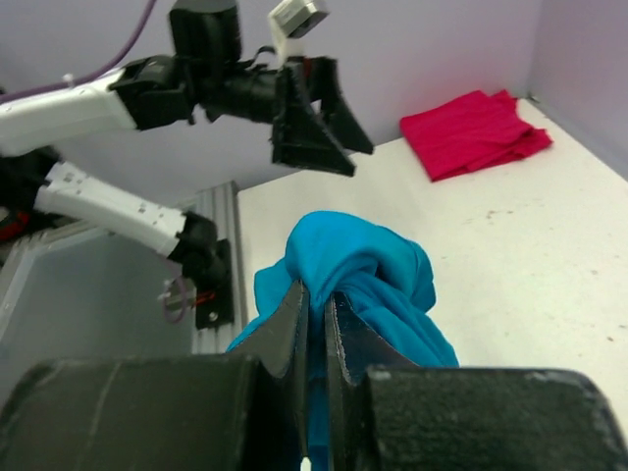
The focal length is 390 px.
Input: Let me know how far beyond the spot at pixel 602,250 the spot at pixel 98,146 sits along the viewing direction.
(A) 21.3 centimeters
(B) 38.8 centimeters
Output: A
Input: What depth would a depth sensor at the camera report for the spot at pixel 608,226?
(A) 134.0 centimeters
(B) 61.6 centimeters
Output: B
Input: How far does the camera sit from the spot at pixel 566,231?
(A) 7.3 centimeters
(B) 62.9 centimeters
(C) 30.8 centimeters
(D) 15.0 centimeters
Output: B
